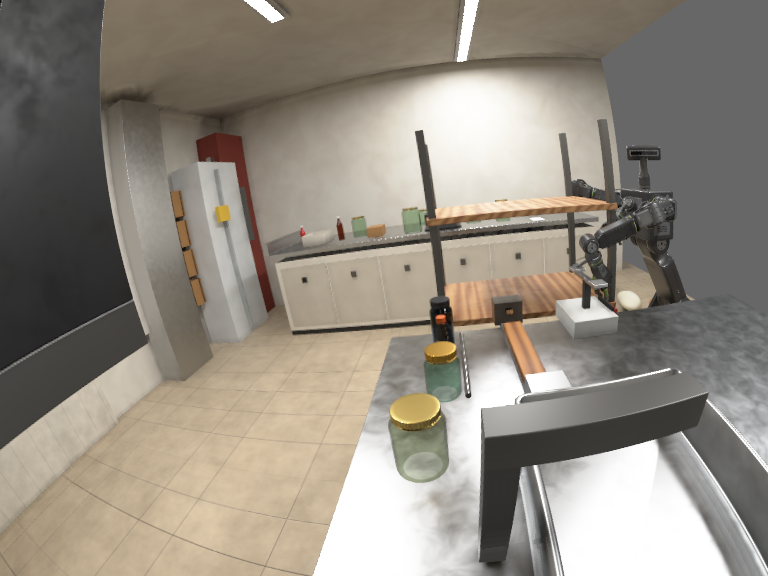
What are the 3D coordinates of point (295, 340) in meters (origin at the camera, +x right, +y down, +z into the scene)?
(-0.970, 0.575, 3.617)

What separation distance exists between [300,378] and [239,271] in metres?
1.757

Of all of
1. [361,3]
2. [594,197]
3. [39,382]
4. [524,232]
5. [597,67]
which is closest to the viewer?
[39,382]

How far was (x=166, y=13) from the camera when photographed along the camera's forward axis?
141.7cm

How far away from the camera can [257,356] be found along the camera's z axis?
3338mm

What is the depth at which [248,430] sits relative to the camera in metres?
2.136

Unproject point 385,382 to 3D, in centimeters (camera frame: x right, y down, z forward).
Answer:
(0.4, 26.5, 93.0)

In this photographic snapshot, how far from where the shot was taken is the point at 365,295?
3477mm

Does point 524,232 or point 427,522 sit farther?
point 524,232

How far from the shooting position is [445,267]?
128.30 inches

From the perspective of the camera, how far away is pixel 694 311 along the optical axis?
2.928 ft

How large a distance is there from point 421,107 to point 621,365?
396.6cm

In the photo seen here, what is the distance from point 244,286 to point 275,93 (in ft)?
8.402

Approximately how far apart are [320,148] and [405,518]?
174.13 inches

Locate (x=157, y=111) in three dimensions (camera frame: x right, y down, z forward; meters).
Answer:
(-2.358, -1.838, 2.664)

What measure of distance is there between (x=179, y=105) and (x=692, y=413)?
15.320ft

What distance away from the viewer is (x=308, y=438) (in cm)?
200.9

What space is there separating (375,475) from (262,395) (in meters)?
2.276

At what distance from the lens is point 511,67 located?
3487 millimetres

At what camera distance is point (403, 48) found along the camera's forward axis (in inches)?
120.55

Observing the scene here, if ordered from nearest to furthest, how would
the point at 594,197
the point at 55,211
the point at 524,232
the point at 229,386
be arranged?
the point at 55,211 < the point at 594,197 < the point at 229,386 < the point at 524,232

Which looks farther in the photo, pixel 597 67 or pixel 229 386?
pixel 597 67
